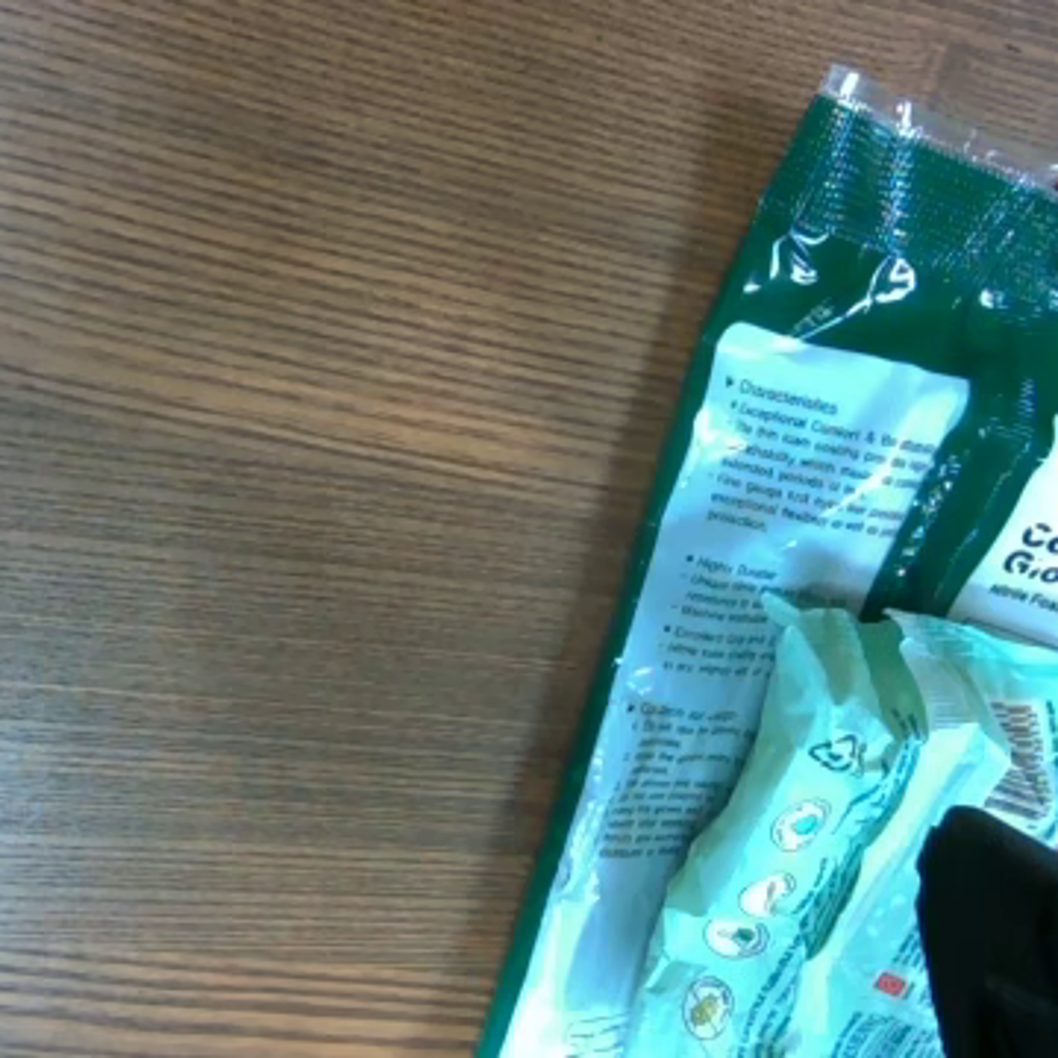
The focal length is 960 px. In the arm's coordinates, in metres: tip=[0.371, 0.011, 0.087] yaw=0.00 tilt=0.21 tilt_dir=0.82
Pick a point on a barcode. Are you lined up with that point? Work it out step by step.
Barcode: at (1024, 792)
Going straight down, the gripper lands at: (346, 552)
Gap right in the image ≈ 0.128 m
Gap up in the image ≈ -0.042 m
Image right, in the arm's axes = (cos(yaw), sin(yaw)) = (cos(0.00), sin(0.00)) = (1.000, 0.000)
Image up, in the arm's axes = (-sin(yaw), cos(yaw)) = (0.000, 1.000)
Move = gap right × image right + gap up × image up = 0.128 × (1.000, 0.000) + (-0.042) × (0.000, 1.000) = (0.128, -0.042) m
New position = tip + move = (0.371, 0.011) + (0.128, -0.042) = (0.499, -0.031) m
Length of the move = √(0.128² + (-0.042)²) = 0.135 m
Lined up (within 0.02 m)? 0.135 ≥ 0.02, so no
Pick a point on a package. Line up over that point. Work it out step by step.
Package: at (1003, 386)
Going straight down, the gripper lands at: (346, 552)
Gap right in the image ≈ 0.127 m
Gap up in the image ≈ 0.033 m
Image right, in the arm's axes = (cos(yaw), sin(yaw)) = (cos(0.00), sin(0.00)) = (1.000, 0.000)
Image up, in the arm's axes = (-sin(yaw), cos(yaw)) = (0.000, 1.000)
Move = gap right × image right + gap up × image up = 0.127 × (1.000, 0.000) + 0.033 × (0.000, 1.000) = (0.127, 0.033) m
New position = tip + move = (0.371, 0.011) + (0.127, 0.033) = (0.498, 0.044) m
Length of the move = √(0.127² + 0.033²) = 0.131 m
Already lined up (within 0.02 m)? 0.131 ≥ 0.02, so no
